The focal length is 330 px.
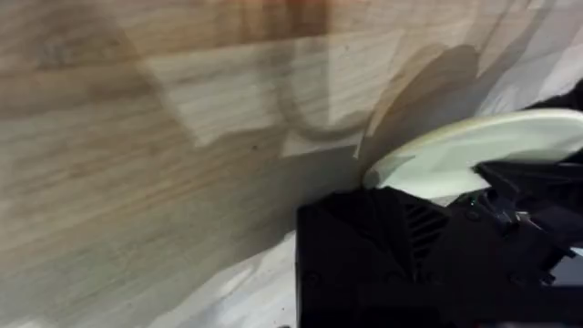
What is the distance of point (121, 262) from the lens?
10.6 cm

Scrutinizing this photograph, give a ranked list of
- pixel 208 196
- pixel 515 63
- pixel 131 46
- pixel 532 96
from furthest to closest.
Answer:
pixel 532 96 > pixel 515 63 > pixel 208 196 > pixel 131 46

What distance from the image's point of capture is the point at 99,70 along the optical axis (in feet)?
0.22

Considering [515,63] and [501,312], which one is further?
[515,63]

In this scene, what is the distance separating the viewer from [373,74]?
0.430 ft

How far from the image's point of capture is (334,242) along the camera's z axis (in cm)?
14.2

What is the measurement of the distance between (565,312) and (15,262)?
0.16m

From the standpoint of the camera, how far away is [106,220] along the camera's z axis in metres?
0.09

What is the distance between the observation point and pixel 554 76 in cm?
38.6

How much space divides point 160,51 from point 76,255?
62mm

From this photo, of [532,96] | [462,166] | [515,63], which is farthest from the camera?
[532,96]

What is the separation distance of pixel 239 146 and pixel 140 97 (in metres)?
0.04

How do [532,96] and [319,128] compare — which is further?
[532,96]

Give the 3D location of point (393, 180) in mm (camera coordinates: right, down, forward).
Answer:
(61, 8, 194)

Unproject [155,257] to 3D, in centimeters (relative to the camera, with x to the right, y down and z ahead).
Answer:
(-4.7, 3.1, 11.6)

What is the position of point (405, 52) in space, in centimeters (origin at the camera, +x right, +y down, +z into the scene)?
(4.8, -4.7, 13.6)

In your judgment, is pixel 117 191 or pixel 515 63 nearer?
pixel 117 191

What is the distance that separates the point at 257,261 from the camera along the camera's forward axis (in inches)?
6.88

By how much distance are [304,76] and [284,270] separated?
14.0 centimetres

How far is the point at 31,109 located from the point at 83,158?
0.02 m

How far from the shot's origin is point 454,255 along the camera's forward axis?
133 mm

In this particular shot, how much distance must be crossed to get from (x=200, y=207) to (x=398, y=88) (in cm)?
10.3

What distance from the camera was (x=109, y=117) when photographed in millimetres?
73
